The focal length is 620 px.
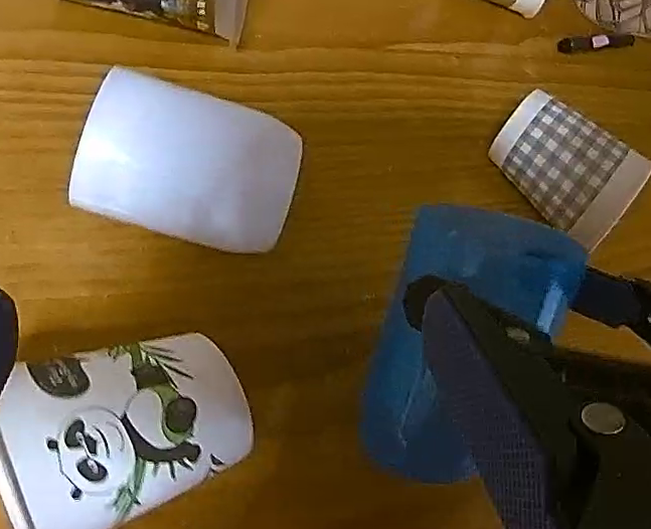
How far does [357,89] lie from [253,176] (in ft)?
0.460

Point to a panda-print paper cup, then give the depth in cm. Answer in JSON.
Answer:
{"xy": [123, 438], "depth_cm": 17.4}

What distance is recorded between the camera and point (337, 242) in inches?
12.01

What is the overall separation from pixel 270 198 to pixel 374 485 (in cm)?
13.1

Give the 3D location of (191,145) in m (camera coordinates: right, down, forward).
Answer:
(-0.053, -0.047, 0.237)

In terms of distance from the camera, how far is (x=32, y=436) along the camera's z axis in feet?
0.517

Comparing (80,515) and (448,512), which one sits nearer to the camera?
(80,515)

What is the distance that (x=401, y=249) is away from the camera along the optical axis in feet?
1.036

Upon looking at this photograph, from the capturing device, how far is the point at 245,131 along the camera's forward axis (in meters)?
0.246

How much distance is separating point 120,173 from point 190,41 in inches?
5.33

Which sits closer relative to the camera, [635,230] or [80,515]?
[80,515]

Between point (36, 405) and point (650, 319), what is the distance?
0.210 m

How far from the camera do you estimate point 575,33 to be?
1.576 ft

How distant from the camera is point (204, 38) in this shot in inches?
13.24

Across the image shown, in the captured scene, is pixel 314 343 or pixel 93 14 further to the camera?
pixel 93 14

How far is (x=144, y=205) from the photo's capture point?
0.240 m

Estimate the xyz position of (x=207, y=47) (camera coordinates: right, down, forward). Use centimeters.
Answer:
(-6.7, -12.4, 33.4)

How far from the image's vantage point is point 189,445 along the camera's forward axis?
0.188 metres

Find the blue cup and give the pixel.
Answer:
(491, 251)
